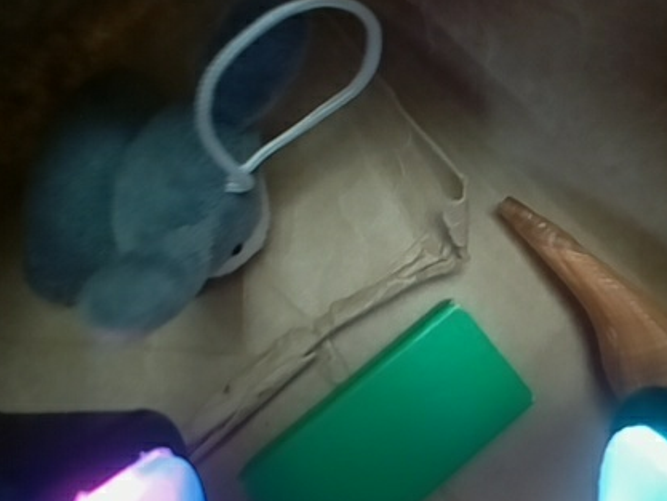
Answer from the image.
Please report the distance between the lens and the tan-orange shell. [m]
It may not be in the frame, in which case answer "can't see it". 0.109
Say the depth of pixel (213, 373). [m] 0.131
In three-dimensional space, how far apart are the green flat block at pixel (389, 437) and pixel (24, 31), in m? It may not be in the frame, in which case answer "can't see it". 0.124
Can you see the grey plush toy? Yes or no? Yes.
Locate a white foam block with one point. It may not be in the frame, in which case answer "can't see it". can't see it
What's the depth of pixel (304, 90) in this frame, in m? 0.133
